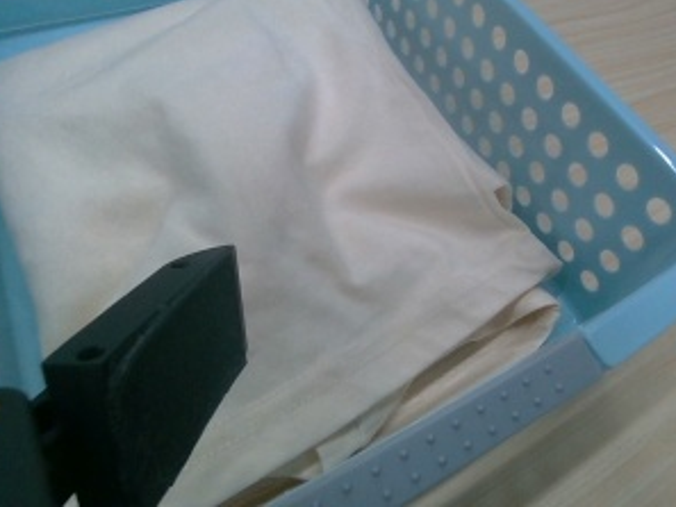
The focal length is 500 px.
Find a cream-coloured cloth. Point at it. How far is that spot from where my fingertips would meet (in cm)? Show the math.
Where the fingertips would meet: pixel (454, 267), depth ~ 11.4 cm
Cream-coloured cloth: pixel (226, 121), depth ~ 18.0 cm
Forward = object depth - fingertip depth = 18.0 - 11.4 = 6.6 cm
Right of the fingertips ~ -7.8 cm
Down from the fingertips ~ -4.9 cm
Distance = sqrt(forward**2 + right**2 + down**2) = sqrt(6.6**2 + (-7.8)**2 + (-4.9)**2) = 11.3 cm
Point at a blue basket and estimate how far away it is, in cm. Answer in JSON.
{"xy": [617, 205], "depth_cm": 16.9}
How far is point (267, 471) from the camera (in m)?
0.14
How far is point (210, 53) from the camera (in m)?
0.21
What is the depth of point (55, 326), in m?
0.16
